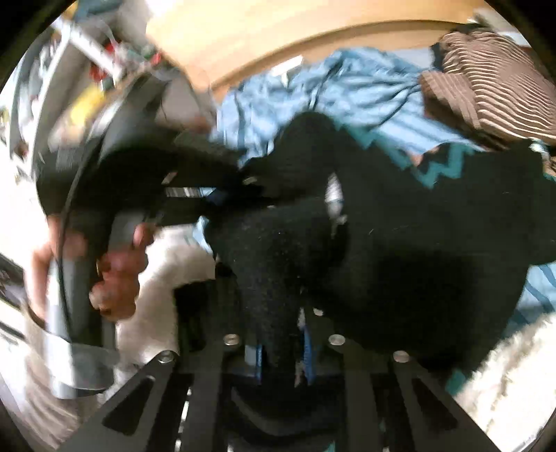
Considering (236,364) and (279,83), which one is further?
(279,83)

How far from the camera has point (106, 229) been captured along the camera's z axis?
0.352 ft

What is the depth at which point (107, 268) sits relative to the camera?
0.108 m

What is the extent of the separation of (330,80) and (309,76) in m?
0.052

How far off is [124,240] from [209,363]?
104 millimetres

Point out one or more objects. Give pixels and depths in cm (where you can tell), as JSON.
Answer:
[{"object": "brown striped garment", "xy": [497, 80]}, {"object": "light blue striped shirt", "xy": [348, 94], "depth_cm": 33.7}]

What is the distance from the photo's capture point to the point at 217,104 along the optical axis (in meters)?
0.599

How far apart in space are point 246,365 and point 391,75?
514 mm

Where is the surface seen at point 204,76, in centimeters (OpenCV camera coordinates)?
(-23.4, -52.4, 49.3)

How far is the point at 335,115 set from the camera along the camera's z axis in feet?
1.076

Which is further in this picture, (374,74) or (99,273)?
(374,74)

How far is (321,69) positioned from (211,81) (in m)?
0.356

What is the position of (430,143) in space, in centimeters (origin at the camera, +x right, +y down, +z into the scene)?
(22.1, -14.7, 23.2)

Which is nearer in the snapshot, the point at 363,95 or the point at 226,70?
the point at 363,95

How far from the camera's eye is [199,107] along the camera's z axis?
600mm

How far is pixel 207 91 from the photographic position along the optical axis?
54.8cm

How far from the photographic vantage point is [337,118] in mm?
321

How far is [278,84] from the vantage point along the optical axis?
1.355 ft
